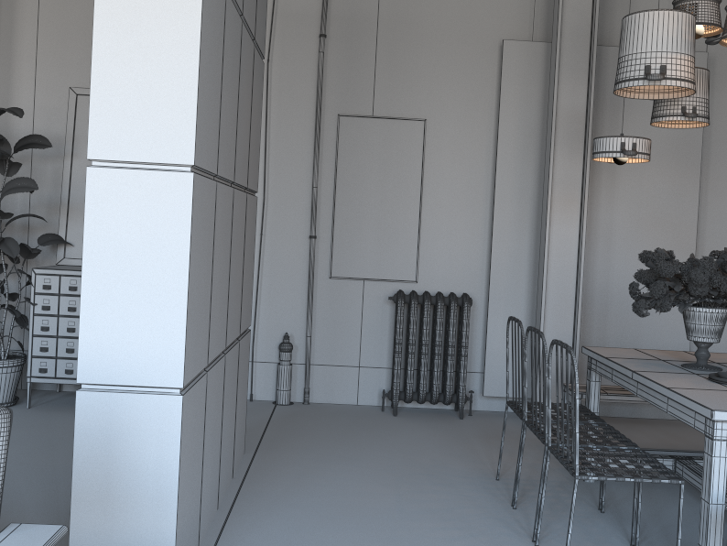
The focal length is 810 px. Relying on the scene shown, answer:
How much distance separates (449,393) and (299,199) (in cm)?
195

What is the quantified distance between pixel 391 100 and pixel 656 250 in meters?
2.81

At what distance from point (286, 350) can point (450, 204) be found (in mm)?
1773

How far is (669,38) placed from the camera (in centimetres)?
404

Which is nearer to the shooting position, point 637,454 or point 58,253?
point 637,454

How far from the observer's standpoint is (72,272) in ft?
19.4

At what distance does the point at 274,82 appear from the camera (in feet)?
21.5

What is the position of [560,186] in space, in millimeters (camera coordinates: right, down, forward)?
(1466, -643, 5993)

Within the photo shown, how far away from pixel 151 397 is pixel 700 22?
3.42 meters

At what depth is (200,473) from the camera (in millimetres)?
3484

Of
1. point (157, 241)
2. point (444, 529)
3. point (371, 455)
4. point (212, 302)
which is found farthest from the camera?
point (371, 455)

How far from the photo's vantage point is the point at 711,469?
3.19m

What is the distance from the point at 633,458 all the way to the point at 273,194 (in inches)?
151

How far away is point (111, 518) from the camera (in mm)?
3031

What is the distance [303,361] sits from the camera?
21.8 feet

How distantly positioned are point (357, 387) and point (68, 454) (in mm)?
2480

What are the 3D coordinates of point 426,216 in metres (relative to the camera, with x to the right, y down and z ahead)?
(0.51, -0.46, 6.61)

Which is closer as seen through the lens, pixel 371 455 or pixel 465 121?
pixel 371 455

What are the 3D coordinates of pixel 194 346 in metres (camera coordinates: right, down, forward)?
(-0.66, 0.29, 3.19)

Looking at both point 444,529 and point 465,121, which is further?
point 465,121

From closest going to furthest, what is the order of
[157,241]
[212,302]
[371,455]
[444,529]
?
[157,241] → [212,302] → [444,529] → [371,455]

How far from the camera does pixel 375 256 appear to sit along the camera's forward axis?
21.7 ft

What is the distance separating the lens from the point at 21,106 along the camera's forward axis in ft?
21.4
